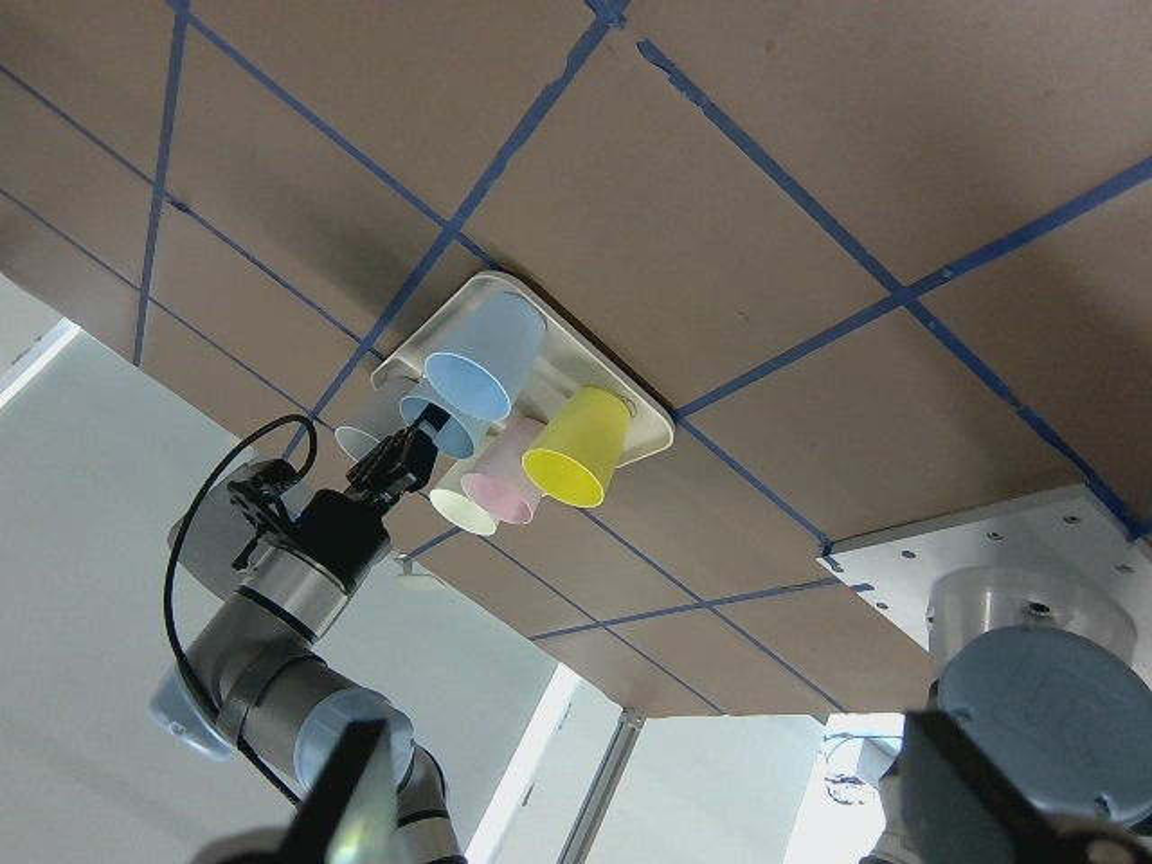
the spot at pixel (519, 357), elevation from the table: 0.052 m
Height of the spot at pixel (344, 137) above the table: 0.000 m
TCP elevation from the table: 0.363 m
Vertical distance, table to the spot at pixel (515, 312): 0.022 m
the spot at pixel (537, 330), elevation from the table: 0.019 m
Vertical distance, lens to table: 0.406 m
